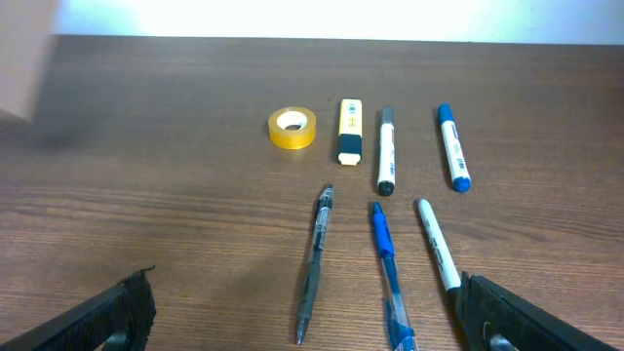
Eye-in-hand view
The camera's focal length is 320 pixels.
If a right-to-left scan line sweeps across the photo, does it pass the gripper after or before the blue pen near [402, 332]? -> after
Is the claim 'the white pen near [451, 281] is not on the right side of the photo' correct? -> no
